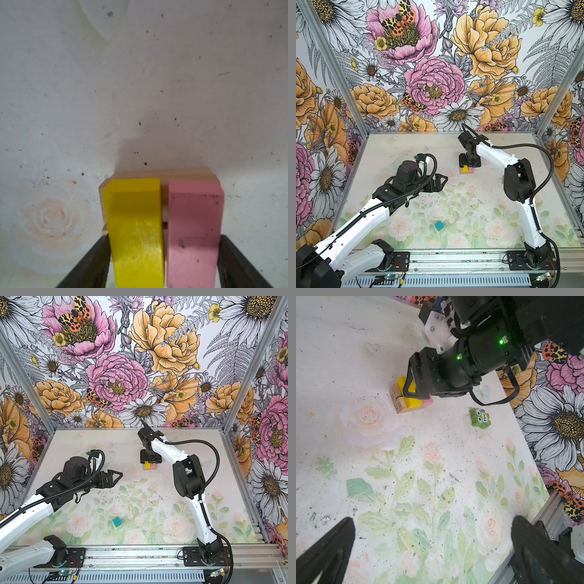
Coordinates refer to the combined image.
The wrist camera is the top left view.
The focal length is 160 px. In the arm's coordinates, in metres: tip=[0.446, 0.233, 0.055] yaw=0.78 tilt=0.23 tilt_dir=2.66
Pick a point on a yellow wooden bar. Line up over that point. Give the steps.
Yellow wooden bar: at (136, 224)
Going straight down, the gripper lands at: (161, 244)
Error right in the image ≈ -0.014 m
Error up in the image ≈ 0.016 m
Image right, in the arm's axes = (cos(yaw), sin(yaw)) = (cos(0.78), sin(0.78)) = (0.711, 0.703)
Image up, in the arm's axes = (-sin(yaw), cos(yaw)) = (-0.703, 0.711)
Move = error right · image right + error up · image up = -0.014 · (0.711, 0.703) + 0.016 · (-0.703, 0.711) = (-0.021, 0.002) m
Target = tip + move = (0.446, 0.233) + (-0.021, 0.002) = (0.425, 0.235) m
Distance to move = √((-0.021)² + 0.002²) = 0.021 m
Lined up already (within 0.02 m)? 0.021 ≥ 0.02, so no
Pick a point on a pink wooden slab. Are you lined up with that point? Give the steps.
Pink wooden slab: at (194, 224)
Going straight down, the gripper lands at: (161, 244)
Error right in the image ≈ 0.017 m
Error up in the image ≈ 0.017 m
Image right, in the arm's axes = (cos(yaw), sin(yaw)) = (cos(0.78), sin(0.78)) = (0.711, 0.703)
Image up, in the arm's axes = (-sin(yaw), cos(yaw)) = (-0.703, 0.711)
Move = error right · image right + error up · image up = 0.017 · (0.711, 0.703) + 0.017 · (-0.703, 0.711) = (0.000, 0.024) m
Target = tip + move = (0.446, 0.233) + (0.000, 0.024) = (0.446, 0.257) m
Distance to move = √(0.000² + 0.024²) = 0.024 m
Lined up (within 0.02 m)? 0.024 ≥ 0.02, so no
